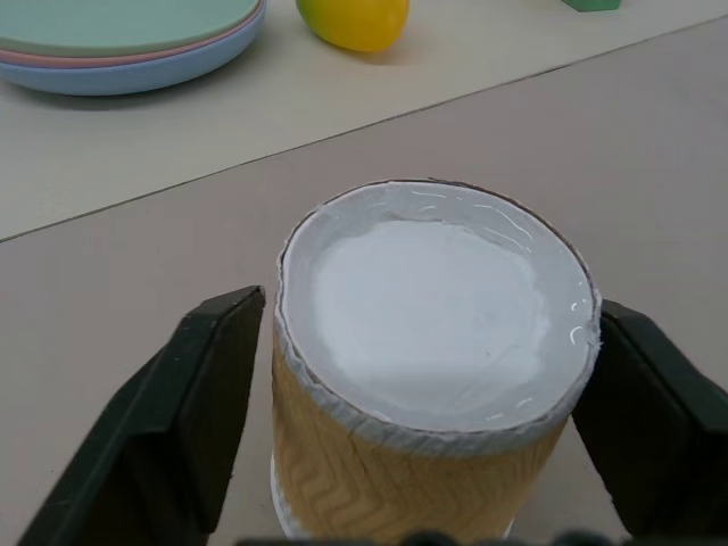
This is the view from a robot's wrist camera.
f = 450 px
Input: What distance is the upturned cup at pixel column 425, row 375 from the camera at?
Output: 70 mm
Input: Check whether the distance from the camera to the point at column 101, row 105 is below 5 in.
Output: no
